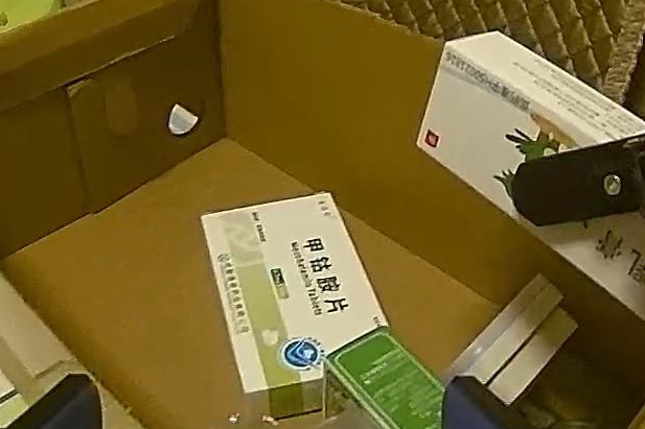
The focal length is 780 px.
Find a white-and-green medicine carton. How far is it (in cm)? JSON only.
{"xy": [282, 307], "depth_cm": 36.0}
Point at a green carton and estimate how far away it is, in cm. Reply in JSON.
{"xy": [397, 401], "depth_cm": 27.9}
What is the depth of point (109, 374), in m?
0.366
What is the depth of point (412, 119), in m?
0.374
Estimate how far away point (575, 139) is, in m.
0.199
